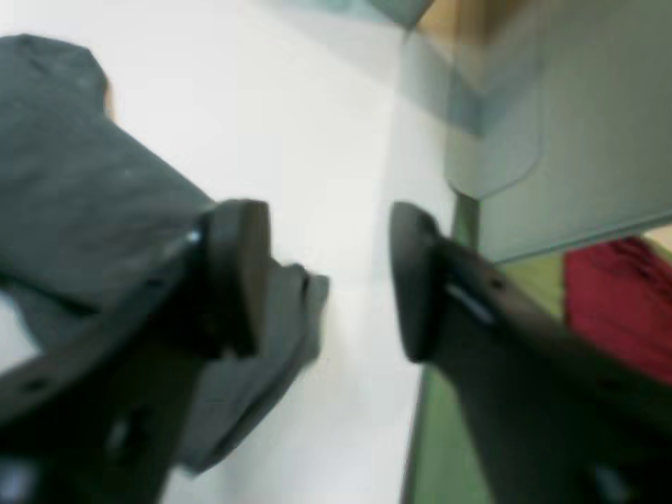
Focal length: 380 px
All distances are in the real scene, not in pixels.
Q1. What's the straight distance from the spot at 177,118 over to the spot at 631,220?
A1. Best guess: 44.8cm.

Q2. What's the distance between the spot at 502,329 and the spot at 536,363?
A2. Around 0.9cm, point to point.

Q3. I'd like to know which is nearer the camera: the spot at 627,103 or the spot at 536,363.
A3. The spot at 536,363 sits closer.

Q4. Relative to the camera, is the spot at 489,53 farther off than the spot at 89,93? Write 1 for yes and 0 for no.
A4. 1

Q5. i need the depth for the spot at 177,118
A5. The camera is 38.4cm from the spot at 177,118.

Q6. distance between the spot at 89,93 and the spot at 489,53?
A6. Roughly 59.0cm.

